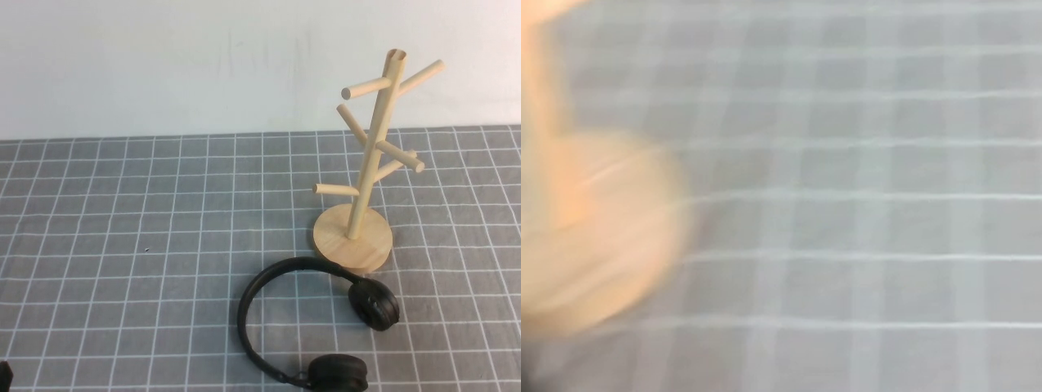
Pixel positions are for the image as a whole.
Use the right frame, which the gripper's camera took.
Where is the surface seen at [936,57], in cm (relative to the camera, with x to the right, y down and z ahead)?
(9.5, -8.5, 53.5)

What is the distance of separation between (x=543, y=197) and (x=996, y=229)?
0.226m

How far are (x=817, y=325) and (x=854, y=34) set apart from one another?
217 millimetres

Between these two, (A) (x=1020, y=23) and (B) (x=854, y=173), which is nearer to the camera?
(B) (x=854, y=173)

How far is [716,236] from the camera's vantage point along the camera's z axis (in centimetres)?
45.8

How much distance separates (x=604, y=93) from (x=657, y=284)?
15.2 cm

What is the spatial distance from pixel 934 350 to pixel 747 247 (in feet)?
0.362

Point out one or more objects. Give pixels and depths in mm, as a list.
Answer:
- stand (565, 229): 446 mm

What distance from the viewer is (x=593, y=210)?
17.80 inches

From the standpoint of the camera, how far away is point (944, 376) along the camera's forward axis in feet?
1.294

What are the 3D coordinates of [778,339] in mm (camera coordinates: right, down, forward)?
(-1, 67, 414)

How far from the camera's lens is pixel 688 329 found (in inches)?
16.57

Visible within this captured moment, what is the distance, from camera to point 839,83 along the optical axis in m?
0.528

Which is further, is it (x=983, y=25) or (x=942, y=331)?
(x=983, y=25)

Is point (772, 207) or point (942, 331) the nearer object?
point (942, 331)

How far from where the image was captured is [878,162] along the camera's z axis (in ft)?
1.585

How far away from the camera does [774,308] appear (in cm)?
42.5

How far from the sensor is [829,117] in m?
0.509
